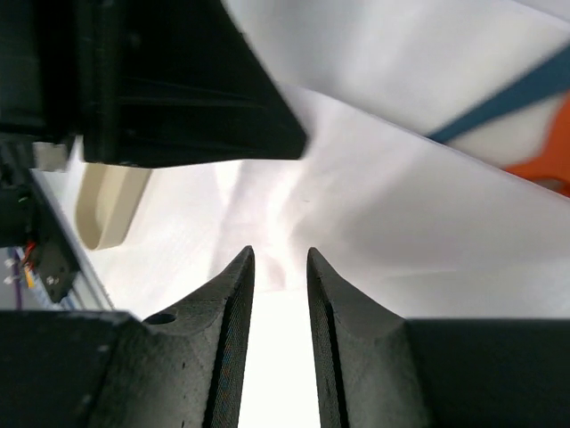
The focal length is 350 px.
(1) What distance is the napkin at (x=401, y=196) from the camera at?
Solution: 15.4 cm
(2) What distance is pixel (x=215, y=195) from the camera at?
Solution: 22.1 cm
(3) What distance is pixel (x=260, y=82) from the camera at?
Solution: 12.7 cm
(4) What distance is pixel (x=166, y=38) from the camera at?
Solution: 10.5 cm
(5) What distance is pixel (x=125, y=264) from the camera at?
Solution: 29.4 cm
